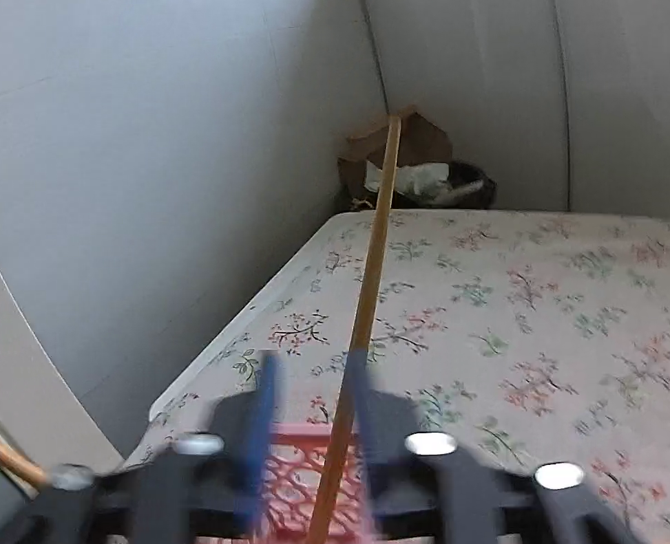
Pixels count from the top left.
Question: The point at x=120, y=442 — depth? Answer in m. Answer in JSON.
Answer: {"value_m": 0.410}

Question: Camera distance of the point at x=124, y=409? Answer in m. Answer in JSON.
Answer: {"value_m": 0.417}

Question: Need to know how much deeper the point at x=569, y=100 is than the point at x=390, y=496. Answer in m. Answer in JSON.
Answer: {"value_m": 0.626}

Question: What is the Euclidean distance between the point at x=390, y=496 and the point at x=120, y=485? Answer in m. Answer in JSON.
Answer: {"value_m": 0.049}

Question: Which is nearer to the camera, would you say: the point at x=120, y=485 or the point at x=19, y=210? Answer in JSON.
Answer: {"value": "point at x=120, y=485"}

